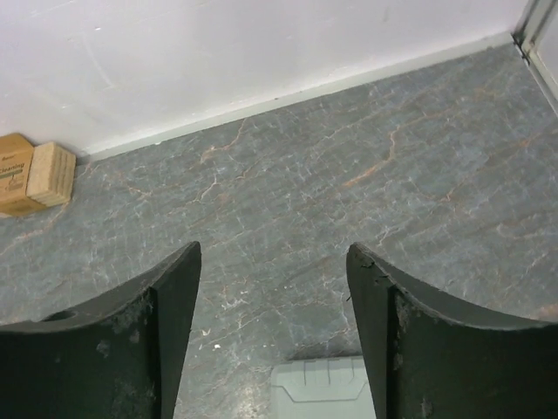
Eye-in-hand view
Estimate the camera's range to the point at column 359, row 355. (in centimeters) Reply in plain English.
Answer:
About 40.0cm.
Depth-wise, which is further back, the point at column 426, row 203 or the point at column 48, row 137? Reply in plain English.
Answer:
the point at column 48, row 137
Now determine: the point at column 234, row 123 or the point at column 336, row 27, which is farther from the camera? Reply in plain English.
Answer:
The point at column 234, row 123 is the more distant one.
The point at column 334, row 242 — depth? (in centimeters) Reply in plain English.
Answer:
Roughly 45.7cm from the viewpoint.
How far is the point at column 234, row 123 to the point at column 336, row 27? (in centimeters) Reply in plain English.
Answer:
~21.4cm
